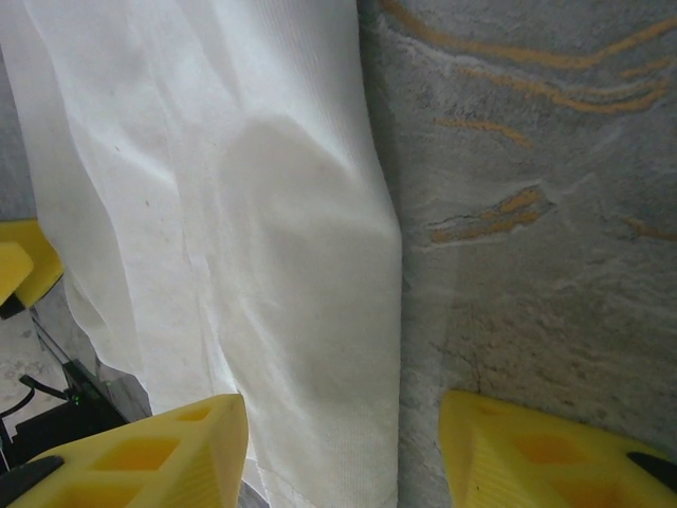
> What's the distance between the gripper's fingertips and the fabric at (x=215, y=209)? Answer in a sentence.
The separation between the fingertips and the fabric at (x=215, y=209) measures 0.066 m.
